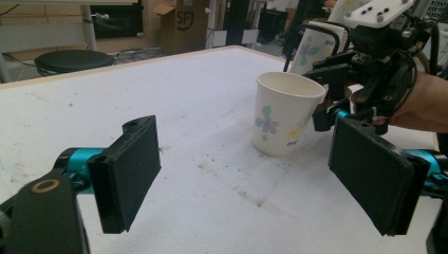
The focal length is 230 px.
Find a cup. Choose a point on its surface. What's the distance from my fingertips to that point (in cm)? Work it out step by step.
Where the fingertips would meet: pixel (243, 142), depth ≈ 11.4 cm
Cup: pixel (280, 124), depth ≈ 24.1 cm
Ahead = object depth - fingertip depth = 24.1 - 11.4 = 12.7 cm
Right of the fingertips ≈ 5.0 cm
Down from the fingertips ≈ -1.0 cm
Total distance = √(ahead² + right² + down²) = √(12.7² + 5.0² + (-1.0)²) = 13.7 cm
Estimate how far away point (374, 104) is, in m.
0.226
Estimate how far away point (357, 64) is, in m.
0.265
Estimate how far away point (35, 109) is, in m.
0.286
